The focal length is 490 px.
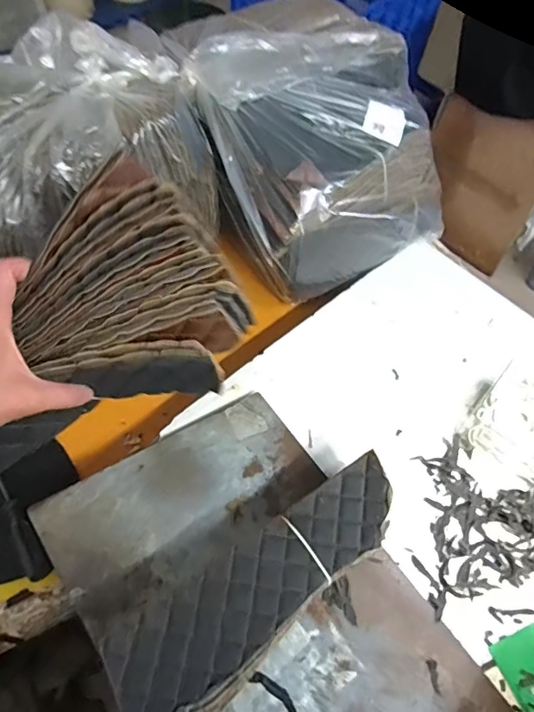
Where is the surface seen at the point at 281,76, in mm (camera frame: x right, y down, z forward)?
(16, -312, 554)

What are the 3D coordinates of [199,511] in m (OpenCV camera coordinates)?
(-0.064, 0.147, 0.456)

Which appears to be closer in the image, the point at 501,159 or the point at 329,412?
the point at 329,412

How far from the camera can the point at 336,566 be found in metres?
0.397

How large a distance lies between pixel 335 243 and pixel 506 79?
1034 millimetres

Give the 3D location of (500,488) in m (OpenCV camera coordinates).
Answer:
(0.233, 0.133, 0.490)

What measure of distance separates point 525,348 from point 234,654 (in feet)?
1.512

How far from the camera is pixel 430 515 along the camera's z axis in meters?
0.477

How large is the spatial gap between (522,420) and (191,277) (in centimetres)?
38.1

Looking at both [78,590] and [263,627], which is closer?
[263,627]

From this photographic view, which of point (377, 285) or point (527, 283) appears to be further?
point (527, 283)

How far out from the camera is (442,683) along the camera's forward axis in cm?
39.9

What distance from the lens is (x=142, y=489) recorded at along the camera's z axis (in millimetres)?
464

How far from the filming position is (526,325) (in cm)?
60.1

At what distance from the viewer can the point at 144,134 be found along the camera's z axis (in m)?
0.502

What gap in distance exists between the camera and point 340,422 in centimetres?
52.6

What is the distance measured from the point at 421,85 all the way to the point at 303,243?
135.4cm

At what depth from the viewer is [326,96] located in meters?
0.595

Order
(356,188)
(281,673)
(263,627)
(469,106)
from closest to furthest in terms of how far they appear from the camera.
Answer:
(263,627) < (281,673) < (356,188) < (469,106)

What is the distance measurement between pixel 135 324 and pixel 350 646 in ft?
1.063

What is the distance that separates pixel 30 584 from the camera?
1.526ft

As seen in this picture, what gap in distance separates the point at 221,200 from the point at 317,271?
0.508ft

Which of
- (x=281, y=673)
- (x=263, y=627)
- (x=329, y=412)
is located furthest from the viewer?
(x=329, y=412)
